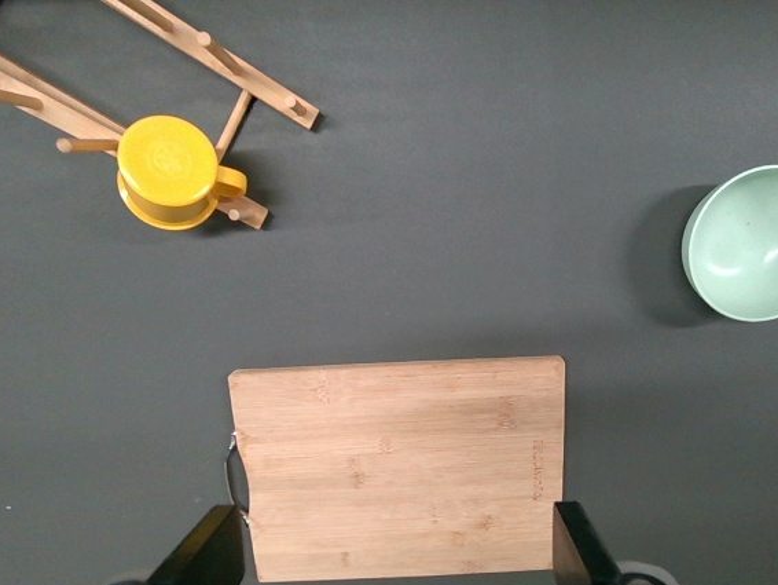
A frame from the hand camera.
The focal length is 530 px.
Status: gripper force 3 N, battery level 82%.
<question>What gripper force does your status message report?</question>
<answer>The reported gripper force is 3 N.</answer>
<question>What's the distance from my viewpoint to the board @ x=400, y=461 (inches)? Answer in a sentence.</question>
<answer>The board @ x=400, y=461 sits 21.5 in from the camera.</answer>
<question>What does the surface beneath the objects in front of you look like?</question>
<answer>It is a plain, dark grey surface.</answer>
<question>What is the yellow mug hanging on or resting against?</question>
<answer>The yellow mug is on a wooden rack with pegs.</answer>
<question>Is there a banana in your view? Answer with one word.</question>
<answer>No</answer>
